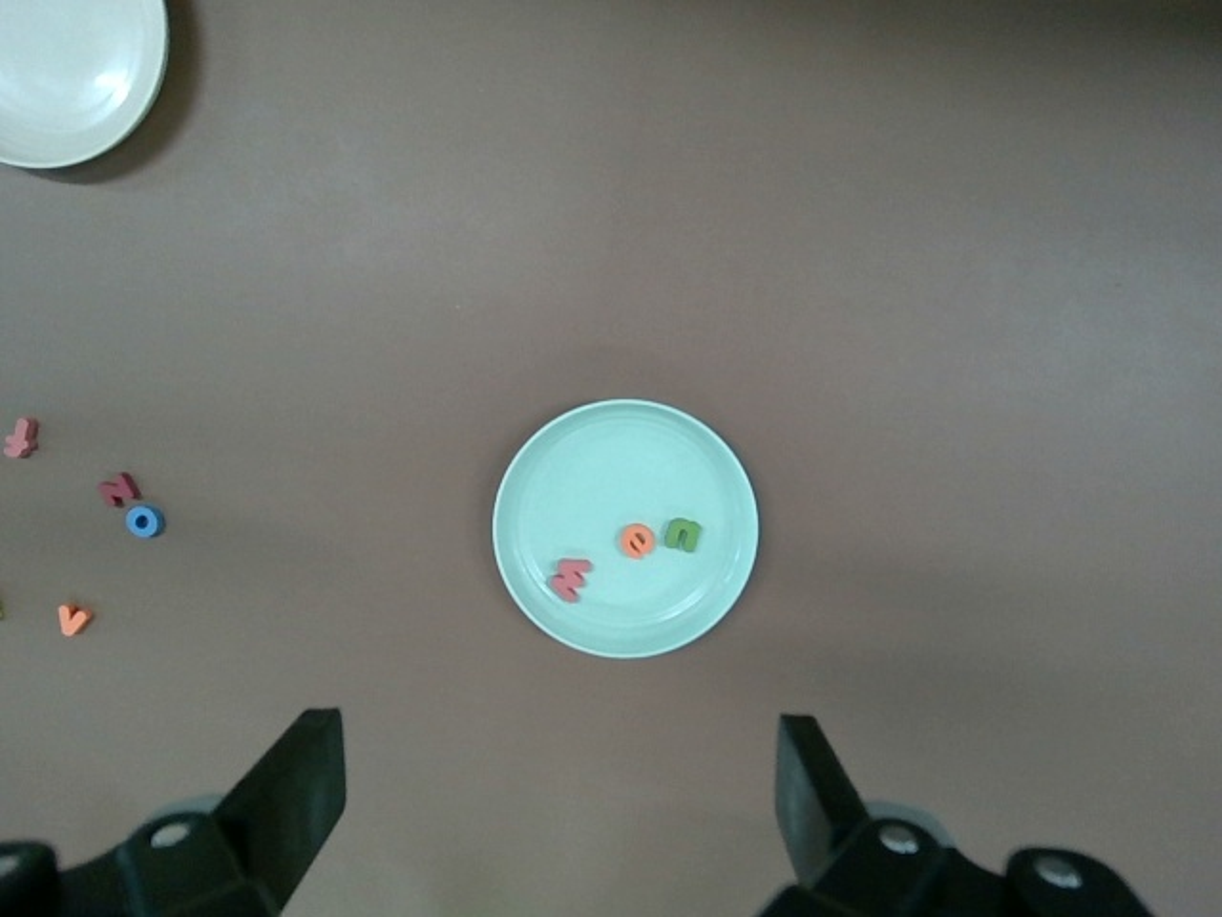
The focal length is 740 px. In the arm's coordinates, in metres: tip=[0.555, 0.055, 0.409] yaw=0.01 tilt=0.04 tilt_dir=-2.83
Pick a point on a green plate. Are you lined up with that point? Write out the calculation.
Green plate: pixel (611, 469)
Going straight down, the gripper lands at: (615, 472)
Error right in the image ≈ -0.003 m
Error up in the image ≈ 0.002 m
Image right, in the arm's axes = (cos(yaw), sin(yaw)) = (cos(0.01), sin(0.01)) = (1.000, 0.010)
Image up, in the arm's axes = (-sin(yaw), cos(yaw)) = (-0.010, 1.000)
Move = error right * image right + error up * image up = -0.003 * (1.000, 0.010) + 0.002 * (-0.010, 1.000) = (-0.003, 0.002) m
Goal = tip + move = (0.555, 0.055) + (-0.003, 0.002) = (0.552, 0.057) m
Length of the move = sqrt((-0.003)^2 + 0.002^2) = 0.004 m
Lined up (within 0.02 m)? 0.004 < 0.02, so yes
